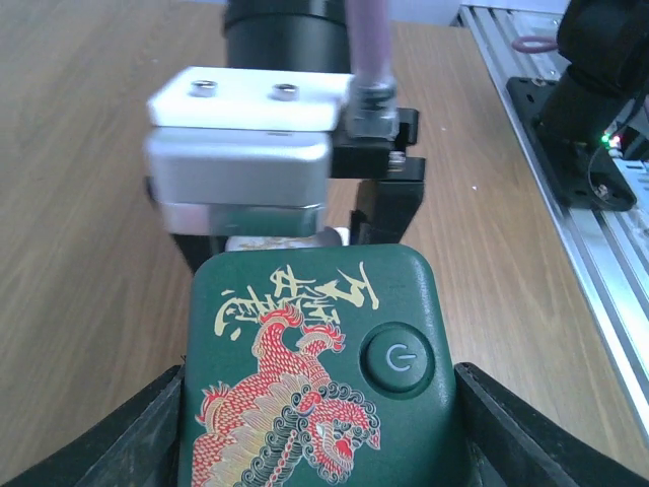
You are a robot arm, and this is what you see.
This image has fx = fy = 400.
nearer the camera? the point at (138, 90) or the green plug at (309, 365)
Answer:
green plug at (309, 365)
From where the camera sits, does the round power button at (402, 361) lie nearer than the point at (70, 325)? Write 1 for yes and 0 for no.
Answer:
1
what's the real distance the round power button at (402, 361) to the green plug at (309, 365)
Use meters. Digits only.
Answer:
0.018
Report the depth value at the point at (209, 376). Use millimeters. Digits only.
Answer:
78
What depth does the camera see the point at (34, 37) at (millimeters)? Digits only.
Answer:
449
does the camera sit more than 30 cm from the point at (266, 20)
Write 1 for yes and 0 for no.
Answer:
0
